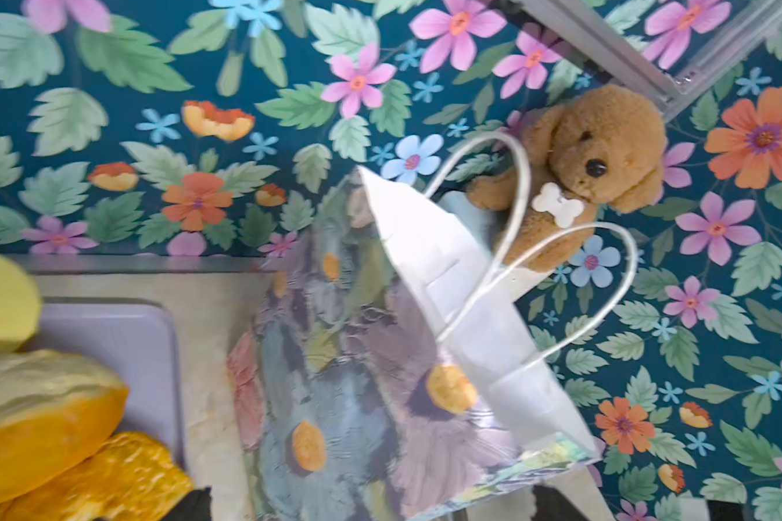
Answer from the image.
Looking at this photo directly, which side of the picture is the lavender tray at (x=109, y=326) on, left or right?

left

Is the lavender tray at (x=109, y=326) closer to the left or right edge of the photo?

left

